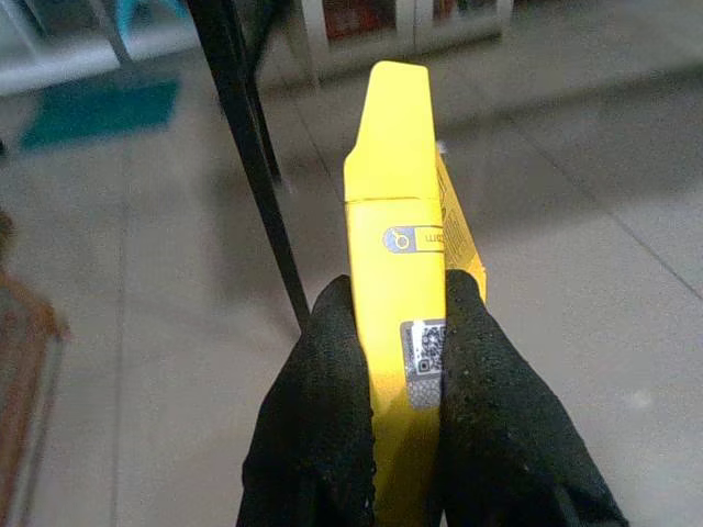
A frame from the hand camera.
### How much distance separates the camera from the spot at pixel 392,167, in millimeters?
The camera is 86 mm from the spot at pixel 392,167.

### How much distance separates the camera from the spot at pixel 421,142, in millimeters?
The camera is 93 mm from the spot at pixel 421,142.

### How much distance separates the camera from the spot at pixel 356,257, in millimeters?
The camera is 78 mm from the spot at pixel 356,257.

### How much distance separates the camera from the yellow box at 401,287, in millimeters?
The camera is 76 mm from the yellow box at 401,287.

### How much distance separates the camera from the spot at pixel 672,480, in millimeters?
The camera is 693 mm from the spot at pixel 672,480.

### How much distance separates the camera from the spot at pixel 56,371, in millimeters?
The camera is 912 mm from the spot at pixel 56,371.

